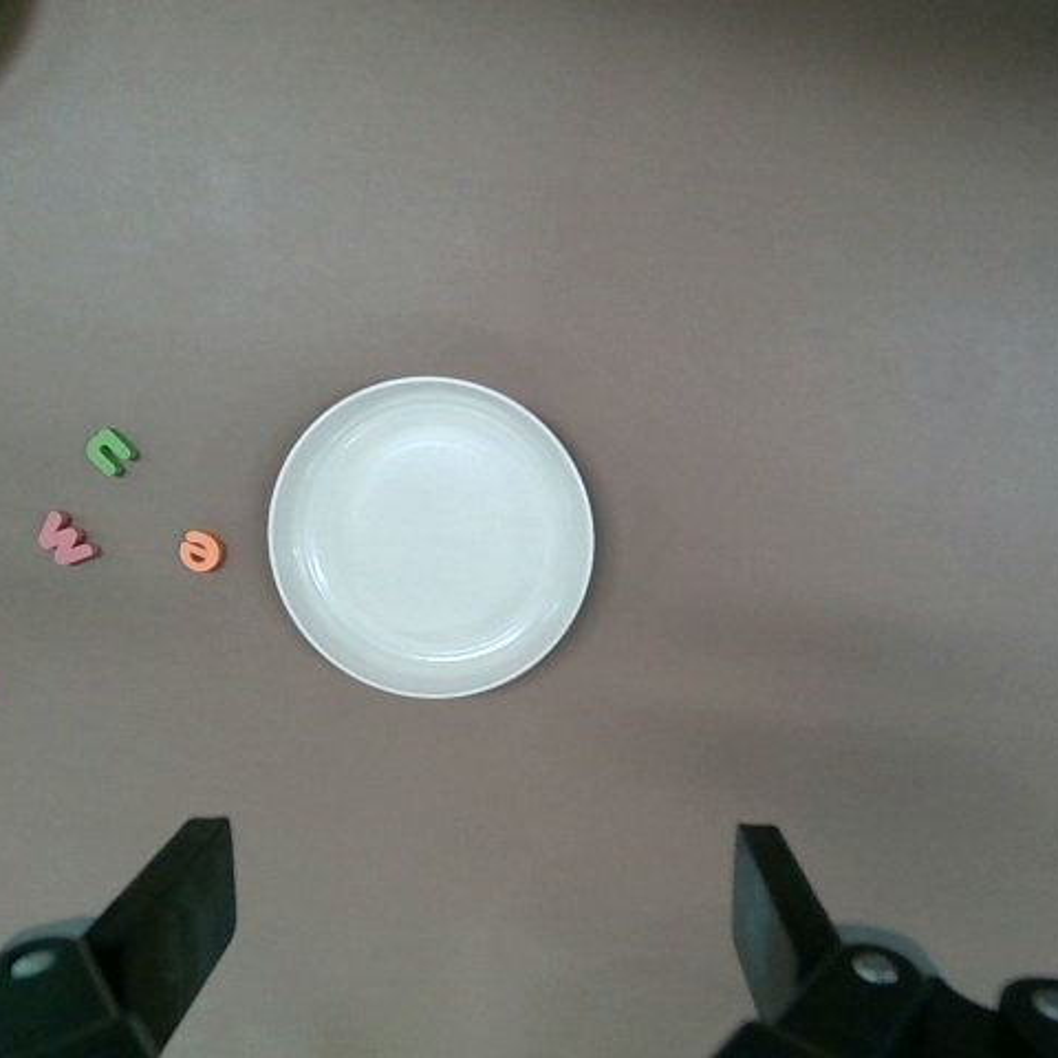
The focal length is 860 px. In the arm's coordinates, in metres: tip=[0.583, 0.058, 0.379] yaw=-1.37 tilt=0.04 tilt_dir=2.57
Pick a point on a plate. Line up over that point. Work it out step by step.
Plate: pixel (433, 538)
Going straight down, the gripper lands at: (540, 542)
Offset right in the image ≈ -0.068 m
Offset up in the image ≈ 0.003 m
Image right, in the arm's axes = (cos(yaw), sin(yaw)) = (cos(-1.37), sin(-1.37)) = (0.199, -0.980)
Image up, in the arm's axes = (-sin(yaw), cos(yaw)) = (0.980, 0.199)
Move = offset right × image right + offset up × image up = -0.068 × (0.199, -0.980) + 0.003 × (0.980, 0.199) = (-0.011, 0.067) m
Target = tip + move = (0.583, 0.058) + (-0.011, 0.067) = (0.572, 0.125) m
Length of the move = √((-0.011)² + 0.067²) = 0.068 m
Lined up before the move (within 0.02 m)? 0.068 ≥ 0.02, so no
